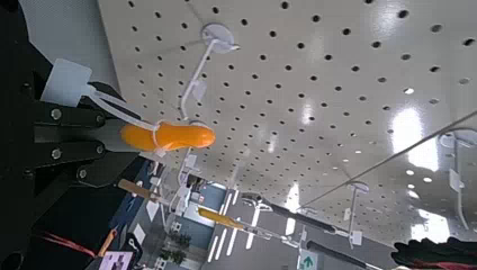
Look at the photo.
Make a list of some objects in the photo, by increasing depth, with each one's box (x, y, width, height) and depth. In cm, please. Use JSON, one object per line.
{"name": "white pegboard hook", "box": [180, 24, 60, 96], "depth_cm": 24.6}
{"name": "green potted plant", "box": [159, 249, 13, 12], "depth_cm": 416.8}
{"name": "green potted plant", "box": [169, 232, 22, 17], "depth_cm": 434.7}

